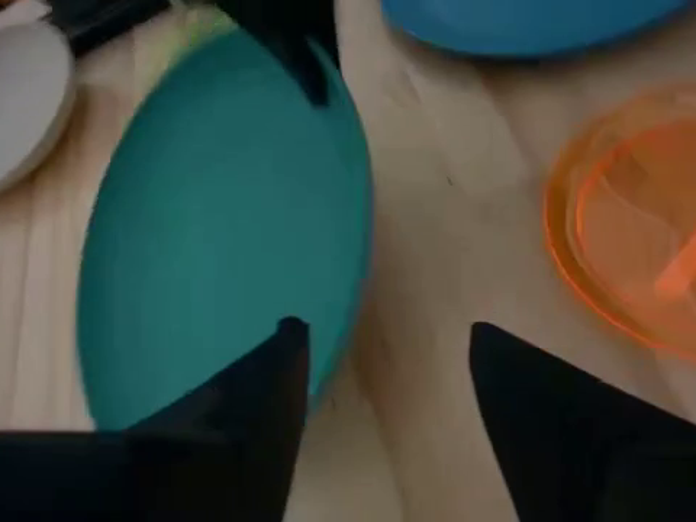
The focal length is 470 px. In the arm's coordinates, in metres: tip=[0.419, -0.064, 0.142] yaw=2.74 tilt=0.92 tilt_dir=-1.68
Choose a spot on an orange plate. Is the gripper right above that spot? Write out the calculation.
Orange plate: at (680, 200)
Spot straight below the gripper: (482, 441)
Error right in the picture: about 0.113 m
Error up in the picture: about 0.108 m
Picture right, in the arm's axes = (cos(yaw), sin(yaw)) = (cos(2.74), sin(2.74)) = (-0.920, 0.391)
Picture up, in the arm's axes = (-sin(yaw), cos(yaw)) = (-0.391, -0.920)
Move = error right * picture right + error up * picture up = 0.113 * (-0.920, 0.391) + 0.108 * (-0.391, -0.920) = (-0.146, -0.055) m
New position = tip + move = (0.419, -0.064) + (-0.146, -0.055) = (0.273, -0.119) m
Length of the move = sqrt((-0.146)^2 + (-0.055)^2) = 0.156 m
Lined up (within 0.02 m)? 0.156 >= 0.02, so no
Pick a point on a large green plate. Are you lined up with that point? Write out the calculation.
Large green plate: at (226, 248)
Spot straight below the gripper: (482, 441)
Error right in the picture: about -0.105 m
Error up in the picture: about 0.087 m
Picture right, in the arm's axes = (cos(yaw), sin(yaw)) = (cos(2.74), sin(2.74)) = (-0.920, 0.391)
Picture up, in the arm's axes = (-sin(yaw), cos(yaw)) = (-0.391, -0.920)
Move = error right * picture right + error up * picture up = -0.105 * (-0.920, 0.391) + 0.087 * (-0.391, -0.920) = (0.063, -0.121) m
New position = tip + move = (0.419, -0.064) + (0.063, -0.121) = (0.482, -0.185) m
Length of the move = sqrt(0.063^2 + (-0.121)^2) = 0.136 m
Lined up (within 0.02 m)? 0.136 >= 0.02, so no
